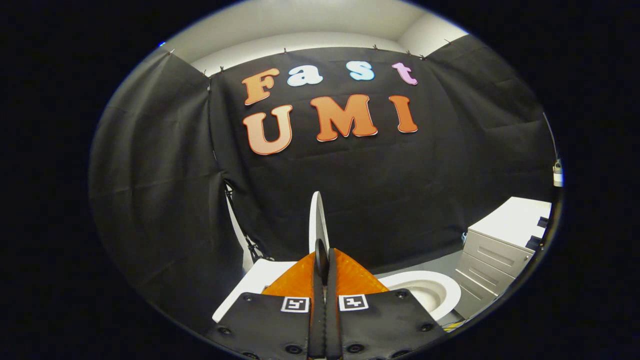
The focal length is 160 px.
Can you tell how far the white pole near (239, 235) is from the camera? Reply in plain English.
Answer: The depth is 114.7 centimetres.
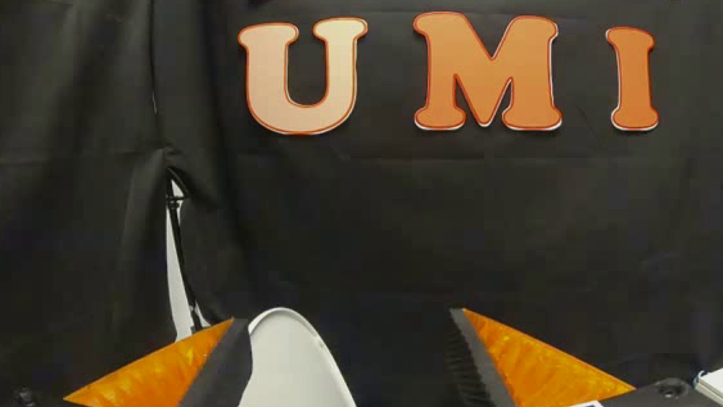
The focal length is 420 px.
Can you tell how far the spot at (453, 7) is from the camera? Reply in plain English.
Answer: The depth is 98.3 centimetres.
